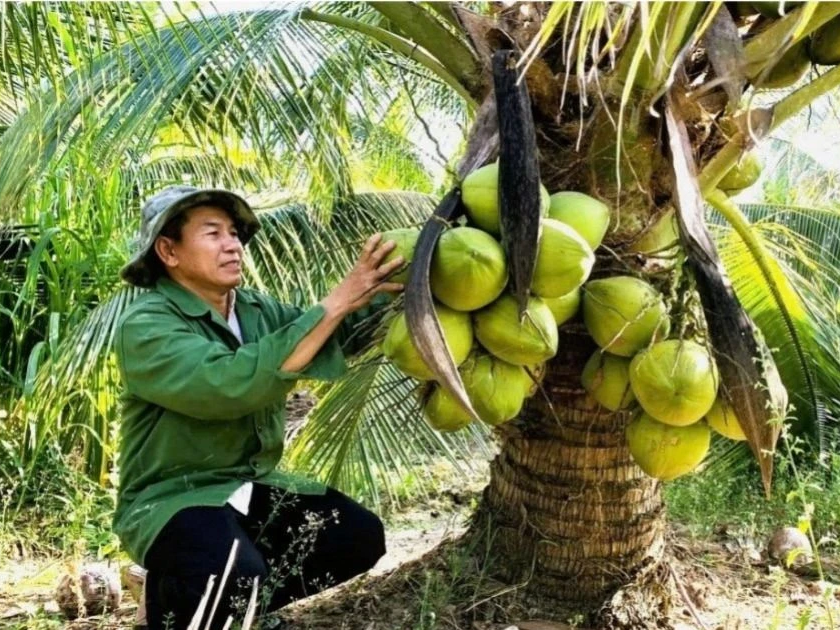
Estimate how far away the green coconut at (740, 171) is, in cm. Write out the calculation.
Edge pixels: (758, 155), (722, 191)
Actual size ≈ 12.2 cm
Apparent size = √((758 − 722)² + (191 − 155)²) = 51 px
Focal length ≈ 990 px
Distance = focal length × actual size / apparent size = 990 × 12.2 / 51 = 236.8 cm
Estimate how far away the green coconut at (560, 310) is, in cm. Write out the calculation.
Edge pixels: (549, 308), (580, 290)
Actual size ≈ 7.2 cm
Apparent size = √((580 − 549)² + (308 − 290)²) = 36 px
Distance = focal length × actual size / apparent size = 990 × 7.2 / 36 = 198.0 cm
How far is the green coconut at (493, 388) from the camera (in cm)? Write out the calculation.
Edge pixels: (461, 367), (531, 394)
Actual size ≈ 13.8 cm
Apparent size = √((531 − 461)² + (394 − 367)²) = 75 px
Distance = focal length × actual size / apparent size = 990 × 13.8 / 75 = 182.2 cm
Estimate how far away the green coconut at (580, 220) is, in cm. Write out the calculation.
Edge pixels: (551, 194), (606, 235)
Actual size ≈ 13.1 cm
Apparent size = √((606 − 551)² + (235 − 194)²) = 69 px
Distance = focal length × actual size / apparent size = 990 × 13.1 / 69 = 188.0 cm
